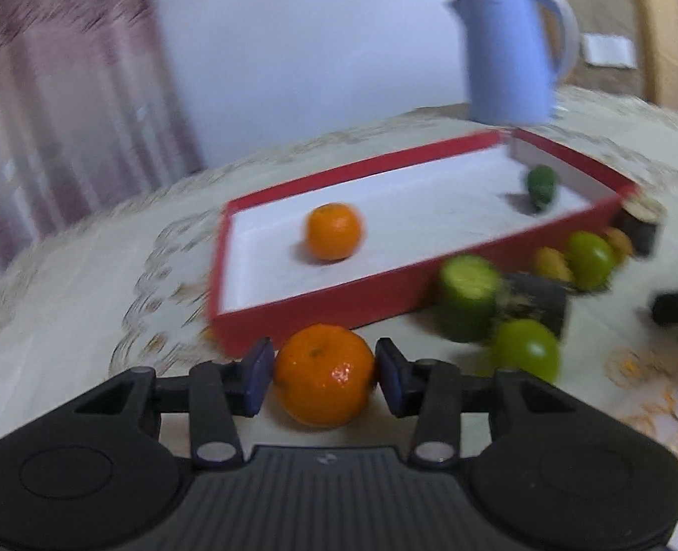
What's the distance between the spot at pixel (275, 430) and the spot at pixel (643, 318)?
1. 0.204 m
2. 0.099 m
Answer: 1
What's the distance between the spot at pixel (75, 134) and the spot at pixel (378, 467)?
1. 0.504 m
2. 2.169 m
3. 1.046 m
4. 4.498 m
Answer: 3
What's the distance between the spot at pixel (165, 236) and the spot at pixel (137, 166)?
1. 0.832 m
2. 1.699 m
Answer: 1
